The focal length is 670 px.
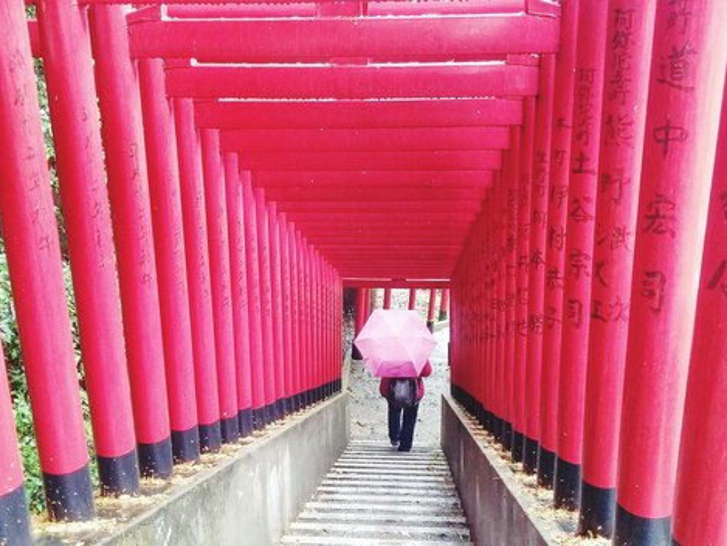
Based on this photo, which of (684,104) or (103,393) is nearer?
(684,104)

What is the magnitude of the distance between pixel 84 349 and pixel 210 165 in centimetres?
242

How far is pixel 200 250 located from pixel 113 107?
136 cm

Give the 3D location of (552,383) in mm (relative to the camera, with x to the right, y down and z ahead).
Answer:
(1017, 597, 3643)

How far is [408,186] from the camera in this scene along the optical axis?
690 cm

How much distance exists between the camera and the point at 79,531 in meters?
2.82

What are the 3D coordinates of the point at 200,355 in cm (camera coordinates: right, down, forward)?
(-109, 55, 446)

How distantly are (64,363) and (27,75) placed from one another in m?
1.13

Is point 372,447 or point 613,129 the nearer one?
point 613,129

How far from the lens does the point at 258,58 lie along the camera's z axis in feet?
11.6

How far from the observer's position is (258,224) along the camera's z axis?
7.00 m

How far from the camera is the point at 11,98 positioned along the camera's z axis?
244cm

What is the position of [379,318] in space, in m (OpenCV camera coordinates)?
(0.24, 0.72, 10.58)

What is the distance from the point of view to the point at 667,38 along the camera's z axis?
198cm

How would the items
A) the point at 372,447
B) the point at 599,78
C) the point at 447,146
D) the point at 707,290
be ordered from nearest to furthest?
the point at 707,290
the point at 599,78
the point at 447,146
the point at 372,447

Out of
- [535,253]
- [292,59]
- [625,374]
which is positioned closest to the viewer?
[625,374]

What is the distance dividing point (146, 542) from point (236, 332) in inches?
104

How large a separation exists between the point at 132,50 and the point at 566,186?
240cm

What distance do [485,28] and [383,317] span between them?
24.3 ft

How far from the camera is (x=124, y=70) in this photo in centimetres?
333

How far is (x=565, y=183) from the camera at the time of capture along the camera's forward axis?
3621 millimetres

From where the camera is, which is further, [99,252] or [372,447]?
[372,447]

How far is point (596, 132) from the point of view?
3040 mm
